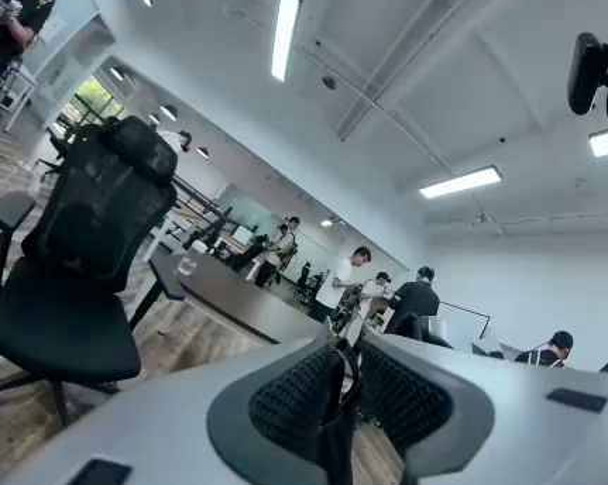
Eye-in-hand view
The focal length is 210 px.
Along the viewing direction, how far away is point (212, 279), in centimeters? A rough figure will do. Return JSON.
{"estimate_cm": 119}
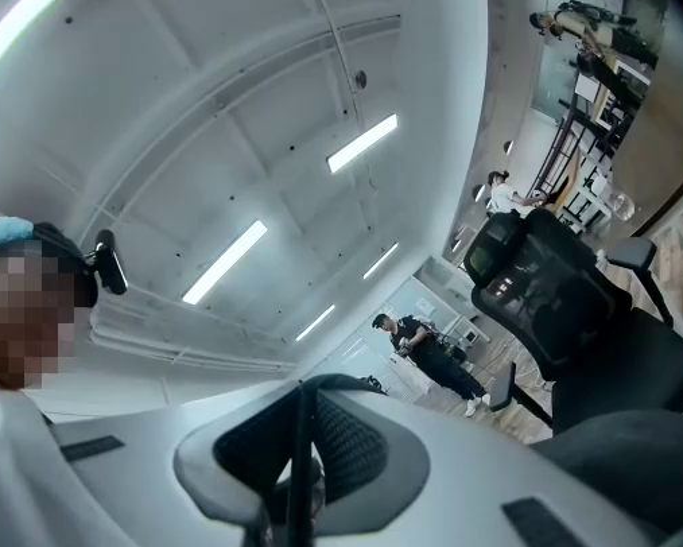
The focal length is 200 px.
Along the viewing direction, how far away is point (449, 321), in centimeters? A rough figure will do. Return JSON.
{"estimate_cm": 503}
